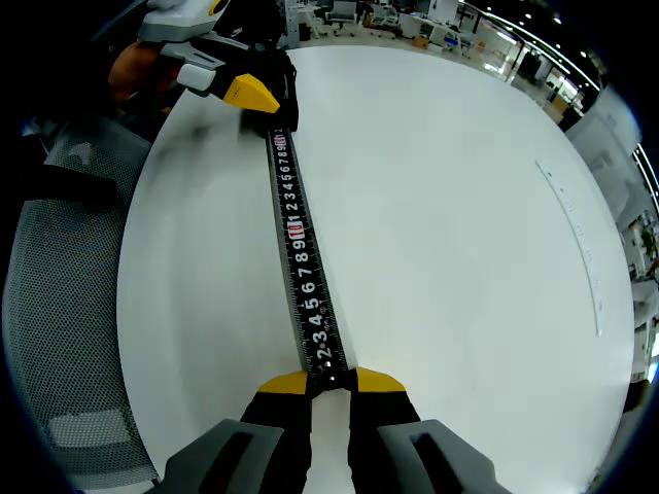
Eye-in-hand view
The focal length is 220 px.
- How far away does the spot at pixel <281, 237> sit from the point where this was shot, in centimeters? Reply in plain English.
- In this image, the depth of the spot at pixel <281, 237> is roughly 13.9 centimeters.
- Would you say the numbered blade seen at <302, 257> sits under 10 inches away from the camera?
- Yes.
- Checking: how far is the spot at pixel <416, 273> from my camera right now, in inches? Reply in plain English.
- The depth of the spot at pixel <416, 273> is 5.8 inches.
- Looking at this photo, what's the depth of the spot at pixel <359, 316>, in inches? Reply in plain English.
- From the viewpoint of this photo, the spot at pixel <359, 316> is 5.4 inches away.
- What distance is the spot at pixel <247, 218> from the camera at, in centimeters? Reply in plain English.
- The camera sees the spot at pixel <247, 218> at a depth of 16.0 centimeters.
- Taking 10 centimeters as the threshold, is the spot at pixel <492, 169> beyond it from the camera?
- Yes.
